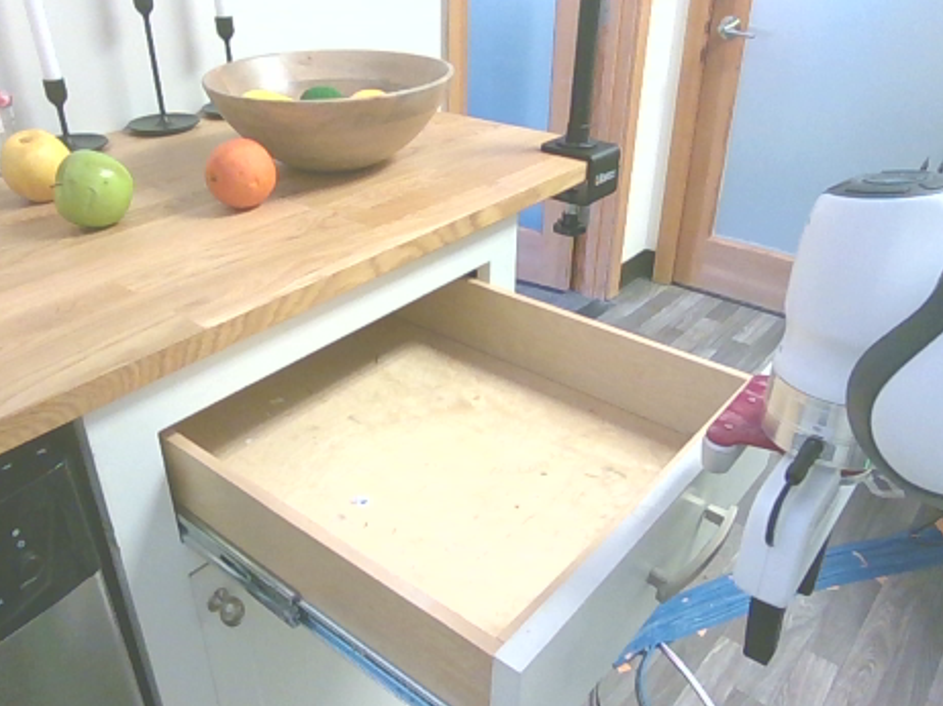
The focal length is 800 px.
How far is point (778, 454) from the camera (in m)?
0.540
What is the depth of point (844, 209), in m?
0.453
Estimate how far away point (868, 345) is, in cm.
46.2
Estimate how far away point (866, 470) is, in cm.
49.7
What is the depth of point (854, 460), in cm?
49.3
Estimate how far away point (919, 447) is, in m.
0.370
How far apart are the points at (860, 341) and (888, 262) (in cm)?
4.9
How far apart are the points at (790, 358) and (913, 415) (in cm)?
13.5
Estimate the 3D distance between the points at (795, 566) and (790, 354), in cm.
12.9
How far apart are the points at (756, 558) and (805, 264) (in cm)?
18.1
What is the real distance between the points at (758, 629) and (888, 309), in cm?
24.9
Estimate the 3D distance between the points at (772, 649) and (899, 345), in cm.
28.4
